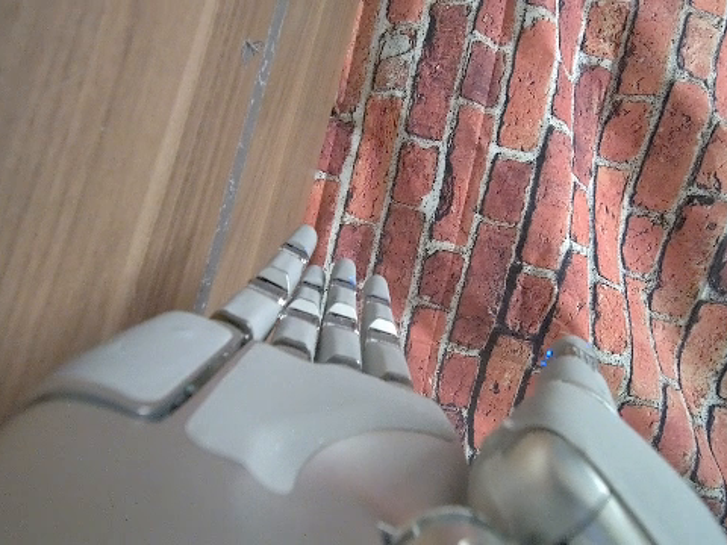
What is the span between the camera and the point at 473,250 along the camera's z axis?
0.496 metres

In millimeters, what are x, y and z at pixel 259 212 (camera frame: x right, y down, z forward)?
(-94, -50, 311)

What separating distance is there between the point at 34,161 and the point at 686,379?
0.789m

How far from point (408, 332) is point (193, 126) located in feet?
1.366

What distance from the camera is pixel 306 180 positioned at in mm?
463

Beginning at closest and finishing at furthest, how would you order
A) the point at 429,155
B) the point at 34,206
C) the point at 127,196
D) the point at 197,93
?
1. the point at 34,206
2. the point at 127,196
3. the point at 197,93
4. the point at 429,155

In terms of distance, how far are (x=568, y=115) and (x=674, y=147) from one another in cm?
17.3

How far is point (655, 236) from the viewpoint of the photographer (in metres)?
0.531

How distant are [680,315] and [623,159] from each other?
0.252m

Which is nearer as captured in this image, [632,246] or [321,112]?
[321,112]

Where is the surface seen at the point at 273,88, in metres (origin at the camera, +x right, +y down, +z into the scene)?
(-0.072, -0.136, 0.277)

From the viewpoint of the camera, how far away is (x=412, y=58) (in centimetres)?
51.2

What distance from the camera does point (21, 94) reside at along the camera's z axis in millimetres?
98

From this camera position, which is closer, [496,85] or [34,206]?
[34,206]

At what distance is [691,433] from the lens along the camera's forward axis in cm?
49.0

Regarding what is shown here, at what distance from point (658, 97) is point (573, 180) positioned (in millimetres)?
182

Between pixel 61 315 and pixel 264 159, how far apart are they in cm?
19.7

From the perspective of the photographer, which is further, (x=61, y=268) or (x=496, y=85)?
(x=496, y=85)

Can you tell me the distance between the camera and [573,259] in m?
0.483

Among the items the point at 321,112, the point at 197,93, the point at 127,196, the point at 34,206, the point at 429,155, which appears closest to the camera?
the point at 34,206

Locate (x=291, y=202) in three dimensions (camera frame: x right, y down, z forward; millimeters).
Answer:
(-85, -77, 406)

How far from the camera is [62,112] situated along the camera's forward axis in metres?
0.111

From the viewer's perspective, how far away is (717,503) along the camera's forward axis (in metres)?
0.489
